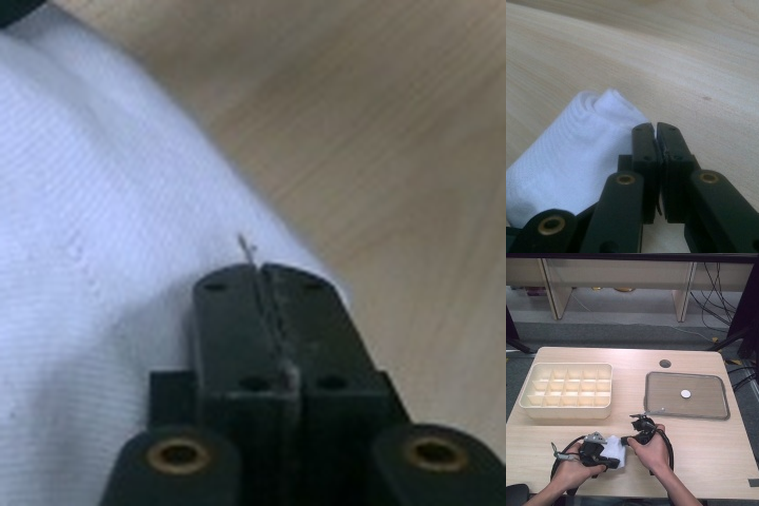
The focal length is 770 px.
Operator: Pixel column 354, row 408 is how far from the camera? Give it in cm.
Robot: About 7.5 cm.
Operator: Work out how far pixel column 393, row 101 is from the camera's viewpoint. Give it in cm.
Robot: About 18.1 cm.
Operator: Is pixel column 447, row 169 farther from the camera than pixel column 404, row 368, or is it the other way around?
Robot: Pixel column 447, row 169.
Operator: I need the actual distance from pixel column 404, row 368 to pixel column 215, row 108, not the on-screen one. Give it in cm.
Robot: About 6.3 cm.
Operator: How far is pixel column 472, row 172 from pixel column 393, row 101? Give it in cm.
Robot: About 2.5 cm.
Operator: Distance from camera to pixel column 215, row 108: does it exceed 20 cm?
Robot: No.
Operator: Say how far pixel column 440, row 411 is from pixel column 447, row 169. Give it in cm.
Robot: About 5.8 cm.
